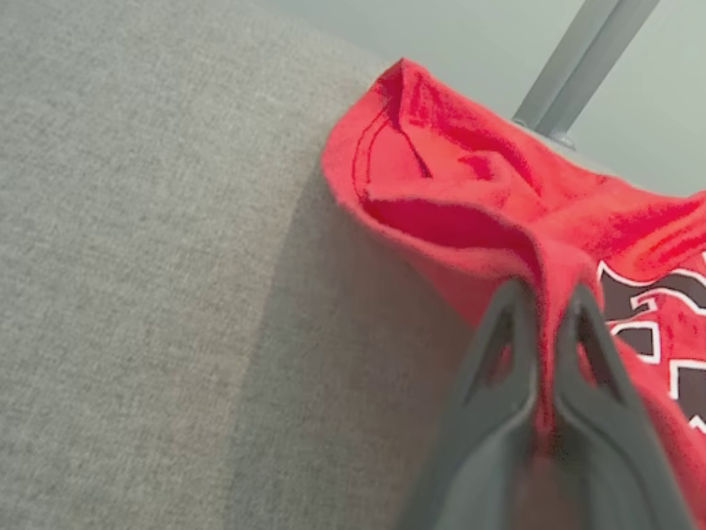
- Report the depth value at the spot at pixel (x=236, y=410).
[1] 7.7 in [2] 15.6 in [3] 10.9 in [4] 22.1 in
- 1
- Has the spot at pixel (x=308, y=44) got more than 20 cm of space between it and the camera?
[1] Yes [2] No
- 1
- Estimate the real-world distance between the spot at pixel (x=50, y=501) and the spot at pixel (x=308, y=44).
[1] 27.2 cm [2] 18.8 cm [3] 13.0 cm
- 1
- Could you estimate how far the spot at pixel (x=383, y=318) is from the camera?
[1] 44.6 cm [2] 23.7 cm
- 2
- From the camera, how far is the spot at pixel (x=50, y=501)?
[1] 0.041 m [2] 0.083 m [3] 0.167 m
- 3
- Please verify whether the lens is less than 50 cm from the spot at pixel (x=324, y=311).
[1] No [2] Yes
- 2
